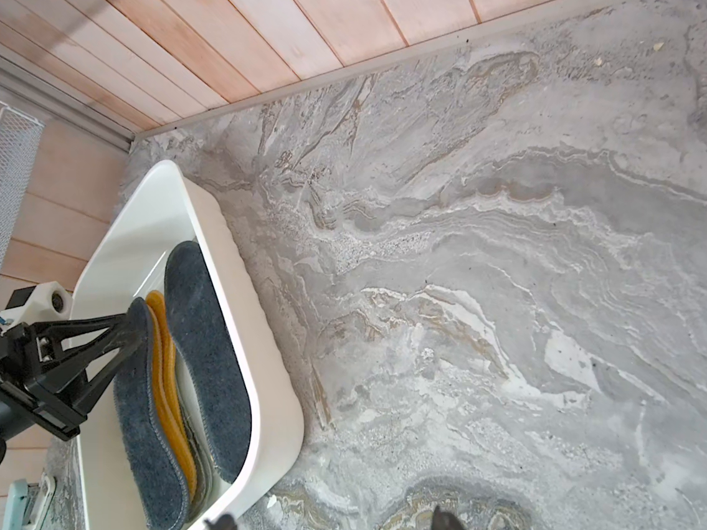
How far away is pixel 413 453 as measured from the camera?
0.926 ft

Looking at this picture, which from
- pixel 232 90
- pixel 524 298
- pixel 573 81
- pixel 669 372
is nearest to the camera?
pixel 669 372

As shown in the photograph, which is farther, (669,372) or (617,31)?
(617,31)

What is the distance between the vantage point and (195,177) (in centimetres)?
55.0

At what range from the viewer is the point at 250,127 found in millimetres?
505

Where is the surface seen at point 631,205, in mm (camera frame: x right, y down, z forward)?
(160, -31, 251)

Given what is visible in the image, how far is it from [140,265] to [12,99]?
1.064 ft

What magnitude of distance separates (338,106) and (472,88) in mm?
137

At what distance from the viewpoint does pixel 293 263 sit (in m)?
0.402

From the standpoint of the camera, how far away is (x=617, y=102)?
273 millimetres

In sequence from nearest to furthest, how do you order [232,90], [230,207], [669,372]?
[669,372], [230,207], [232,90]

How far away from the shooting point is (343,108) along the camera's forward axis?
0.418 meters

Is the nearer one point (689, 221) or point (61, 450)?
point (689, 221)

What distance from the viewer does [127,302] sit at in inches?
21.19

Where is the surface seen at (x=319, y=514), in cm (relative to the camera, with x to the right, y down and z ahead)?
(-2.7, 18.1, 31.0)

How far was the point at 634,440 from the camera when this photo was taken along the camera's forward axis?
0.715 ft

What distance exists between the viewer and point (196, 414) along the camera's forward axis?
413mm

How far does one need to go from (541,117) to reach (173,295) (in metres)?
0.363

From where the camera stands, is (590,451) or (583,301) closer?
(590,451)

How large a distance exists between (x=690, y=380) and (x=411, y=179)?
8.59 inches

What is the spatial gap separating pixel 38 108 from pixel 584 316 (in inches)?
30.26

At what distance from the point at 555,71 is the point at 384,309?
19.5cm

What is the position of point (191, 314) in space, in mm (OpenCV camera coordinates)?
(-159, 47, 399)
